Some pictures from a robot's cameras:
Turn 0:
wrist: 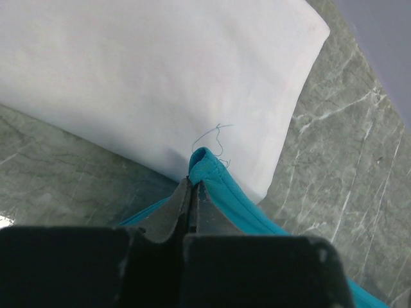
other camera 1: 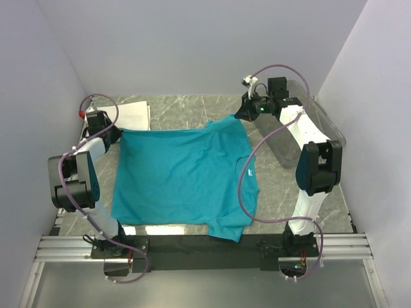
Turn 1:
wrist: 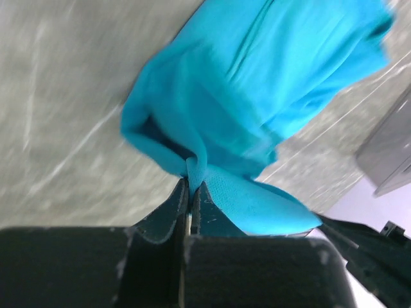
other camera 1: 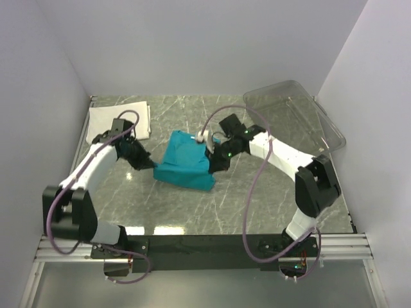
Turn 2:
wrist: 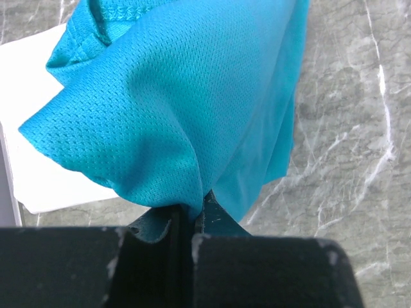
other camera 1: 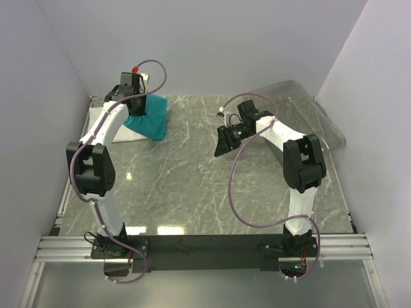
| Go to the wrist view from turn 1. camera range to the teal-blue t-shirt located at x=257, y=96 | 261 mm |
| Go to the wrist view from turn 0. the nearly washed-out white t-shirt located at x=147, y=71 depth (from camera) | 179 mm |
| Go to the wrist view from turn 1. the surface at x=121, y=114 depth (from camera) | 213 mm |
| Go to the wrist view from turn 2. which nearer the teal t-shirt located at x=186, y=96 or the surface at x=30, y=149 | the teal t-shirt located at x=186, y=96 |
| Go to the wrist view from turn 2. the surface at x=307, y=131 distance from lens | 283 mm |
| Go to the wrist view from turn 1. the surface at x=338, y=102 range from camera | 373 mm |
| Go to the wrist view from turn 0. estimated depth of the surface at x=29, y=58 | 145 mm |
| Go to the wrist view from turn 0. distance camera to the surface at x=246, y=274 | 30 mm |
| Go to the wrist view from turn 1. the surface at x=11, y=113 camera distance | 172 mm |
